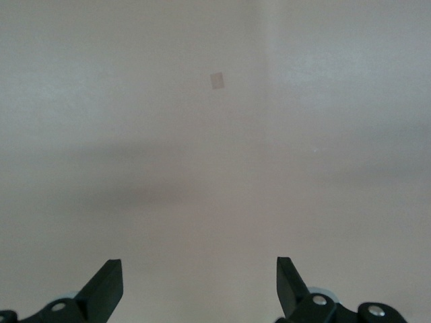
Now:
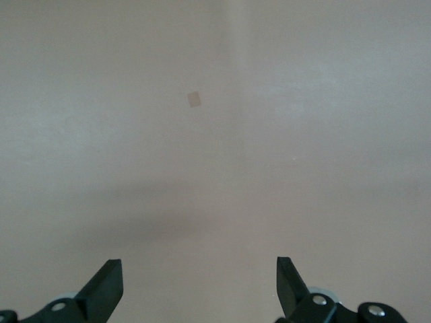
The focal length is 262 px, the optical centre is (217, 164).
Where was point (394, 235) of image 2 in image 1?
[403, 230]
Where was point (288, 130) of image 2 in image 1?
[312, 120]
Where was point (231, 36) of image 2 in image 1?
[262, 14]
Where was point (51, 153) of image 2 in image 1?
[60, 128]
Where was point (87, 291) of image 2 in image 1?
on the gripper
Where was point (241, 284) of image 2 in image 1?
[249, 269]
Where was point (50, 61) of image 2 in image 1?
[60, 26]
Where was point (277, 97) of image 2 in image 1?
[305, 85]
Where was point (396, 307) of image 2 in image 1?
[394, 296]
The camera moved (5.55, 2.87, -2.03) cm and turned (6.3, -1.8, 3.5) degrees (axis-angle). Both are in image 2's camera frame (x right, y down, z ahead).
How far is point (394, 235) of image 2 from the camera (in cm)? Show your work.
Match in image 1: (403, 230)
Lens distortion: small
Corrected for the turn = (403, 230) rotated by (-6.3, 1.8, -3.5) degrees = (427, 251)
Shift in x = 427 - 394 = 33 px
Pixels from centre = 427 - 217 = 210 px
Depth = (focal length × move right - pixels from centre × move ahead) / shift = (262 × 5.55 - 210 × (-2.03)) / 33 = (1454.1 - (-426.3)) / 33 = 1880.4 / 33 = 57.0 cm
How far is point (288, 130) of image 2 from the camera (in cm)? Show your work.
Match in image 1: (312, 120)
Lens distortion: small
Corrected for the turn = (312, 120) rotated by (-6.3, 1.8, -3.5) degrees = (318, 143)
Shift in x = 318 - 288 = 30 px
Pixels from centre = 318 - 217 = 101 px
Depth = (focal length × move right - pixels from centre × move ahead) / shift = (262 × 5.55 - 101 × (-2.03)) / 30 = (1454.1 - (-205.03)) / 30 = 1659.13 / 30 = 55.3 cm
